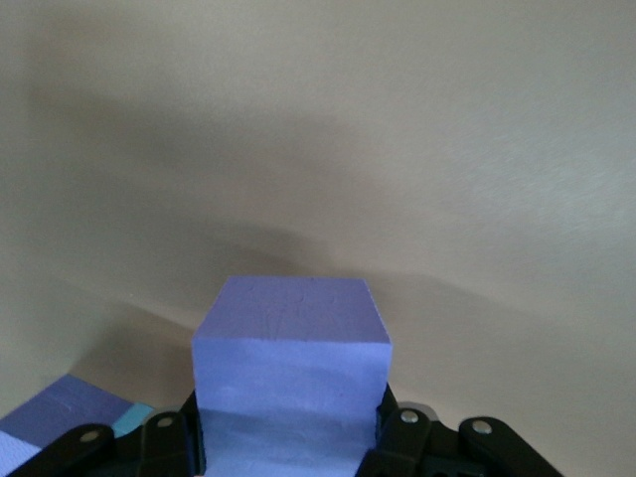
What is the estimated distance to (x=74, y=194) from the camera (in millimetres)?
258

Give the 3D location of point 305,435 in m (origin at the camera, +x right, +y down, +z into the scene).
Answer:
(-0.005, 0.060, 0.118)

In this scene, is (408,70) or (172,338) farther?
(172,338)

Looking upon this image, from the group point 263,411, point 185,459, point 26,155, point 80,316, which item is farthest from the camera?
point 80,316

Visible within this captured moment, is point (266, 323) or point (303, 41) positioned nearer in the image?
point (266, 323)

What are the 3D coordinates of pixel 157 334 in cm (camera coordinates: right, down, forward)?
(-11.6, 6.7, 27.1)

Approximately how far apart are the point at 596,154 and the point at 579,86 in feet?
0.121

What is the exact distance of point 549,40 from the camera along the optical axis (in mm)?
198

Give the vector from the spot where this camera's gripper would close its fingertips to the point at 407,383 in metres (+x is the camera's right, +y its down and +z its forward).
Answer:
(0.068, 0.033, 0.086)

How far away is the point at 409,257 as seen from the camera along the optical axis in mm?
232

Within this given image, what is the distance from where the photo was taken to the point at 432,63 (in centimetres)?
20.8

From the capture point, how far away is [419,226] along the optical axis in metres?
0.227

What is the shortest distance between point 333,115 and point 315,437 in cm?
16.8

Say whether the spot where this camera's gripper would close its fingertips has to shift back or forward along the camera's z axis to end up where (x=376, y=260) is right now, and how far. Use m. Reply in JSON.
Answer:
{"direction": "forward", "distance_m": 0.072}

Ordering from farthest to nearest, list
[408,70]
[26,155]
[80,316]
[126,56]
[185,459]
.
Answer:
[80,316]
[26,155]
[126,56]
[408,70]
[185,459]

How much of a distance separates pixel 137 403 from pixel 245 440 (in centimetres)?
21.3

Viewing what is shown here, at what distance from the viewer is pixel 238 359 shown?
111 mm

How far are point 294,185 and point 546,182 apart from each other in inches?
5.61

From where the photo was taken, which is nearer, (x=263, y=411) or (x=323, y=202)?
(x=263, y=411)

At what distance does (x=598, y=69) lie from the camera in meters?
0.197

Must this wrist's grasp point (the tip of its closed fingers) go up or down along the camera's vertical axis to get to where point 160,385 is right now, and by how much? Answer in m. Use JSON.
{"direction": "down", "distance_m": 0.047}

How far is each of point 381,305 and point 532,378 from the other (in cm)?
10.3

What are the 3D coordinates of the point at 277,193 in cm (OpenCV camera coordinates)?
(-2.6, -2.9, 23.6)

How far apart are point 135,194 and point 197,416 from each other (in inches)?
6.96

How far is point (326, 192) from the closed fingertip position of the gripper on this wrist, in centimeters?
11.2

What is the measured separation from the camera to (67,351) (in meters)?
0.287

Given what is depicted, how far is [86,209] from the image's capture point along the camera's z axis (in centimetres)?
25.9
